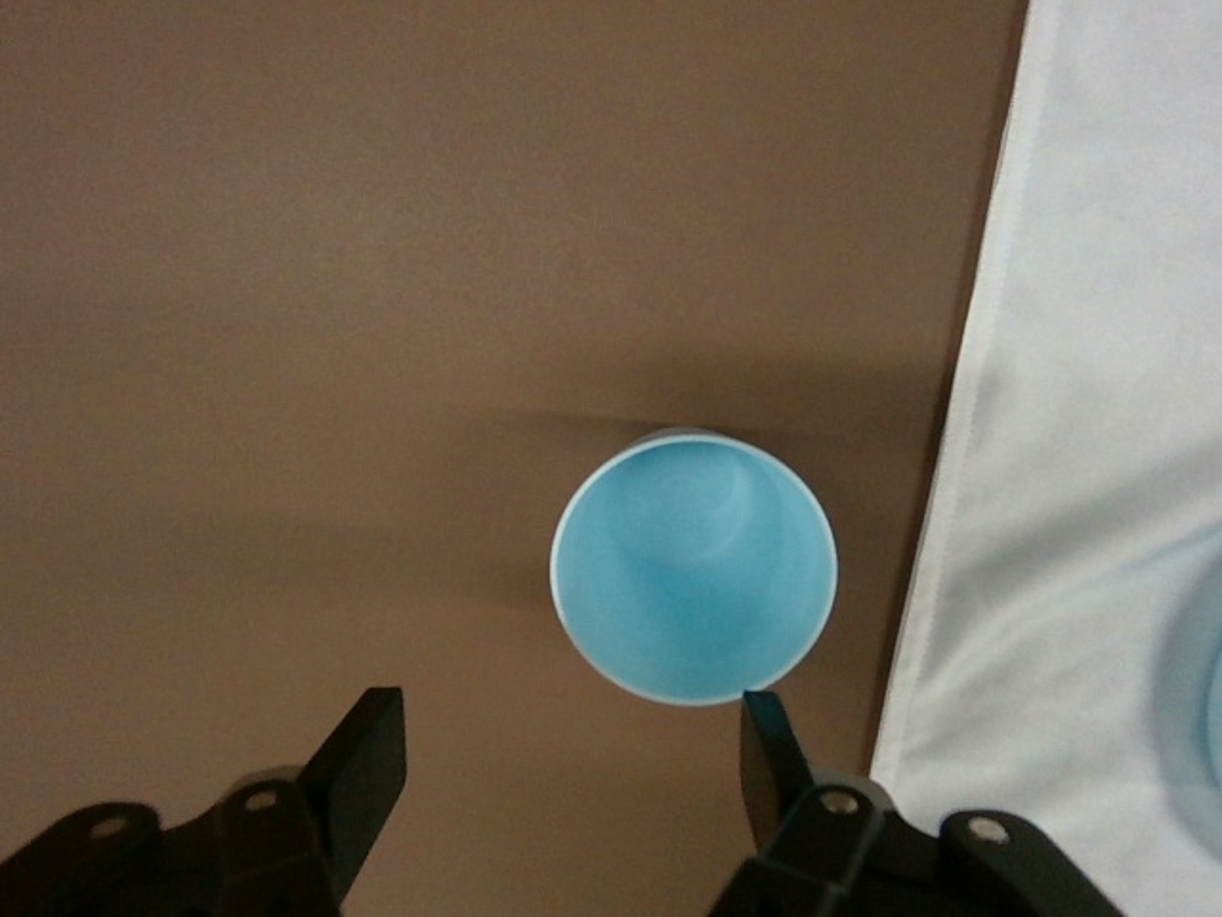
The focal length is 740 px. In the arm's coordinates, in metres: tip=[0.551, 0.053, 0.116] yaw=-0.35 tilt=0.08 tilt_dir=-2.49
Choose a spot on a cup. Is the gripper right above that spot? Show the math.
Cup: at (694, 549)
Going straight down, the gripper lands at: (587, 662)
Gap right in the image ~ 0.034 m
Gap up in the image ~ 0.011 m
Image right, in the arm's axes = (cos(yaw), sin(yaw)) = (cos(-0.35), sin(-0.35)) = (0.939, -0.343)
Image up, in the arm's axes = (-sin(yaw), cos(yaw)) = (0.343, 0.939)
Move = gap right * image right + gap up * image up = 0.034 * (0.939, -0.343) + 0.011 * (0.343, 0.939) = (0.036, -0.001) m
New position = tip + move = (0.551, 0.053) + (0.036, -0.001) = (0.587, 0.052) m
Distance to move = sqrt(0.036**2 + (-0.001)**2) = 0.036 m
Lined up (within 0.02 m)? 0.036 >= 0.02, so no
